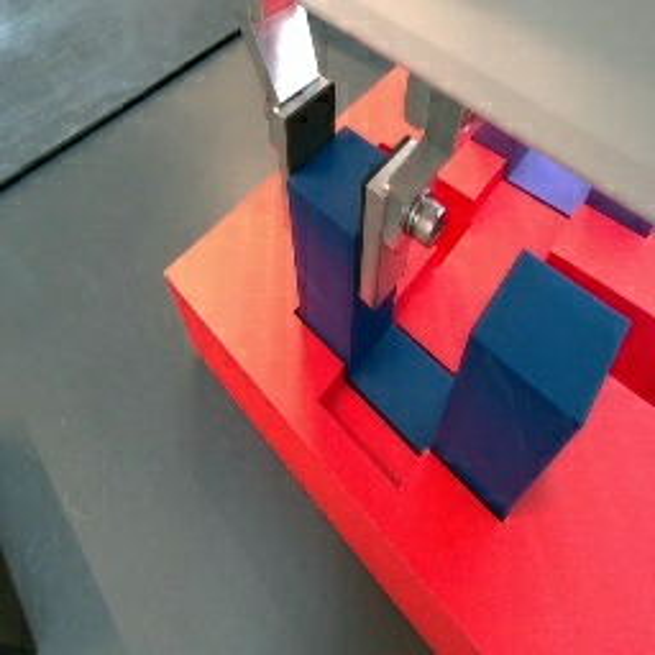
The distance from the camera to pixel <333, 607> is 175 millimetres.
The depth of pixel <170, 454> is 212 millimetres.
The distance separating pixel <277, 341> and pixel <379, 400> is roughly 49 millimetres.
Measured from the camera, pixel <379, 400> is 175 millimetres away.
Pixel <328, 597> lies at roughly 177 millimetres from the camera.
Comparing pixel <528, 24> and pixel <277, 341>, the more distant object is pixel <277, 341>.
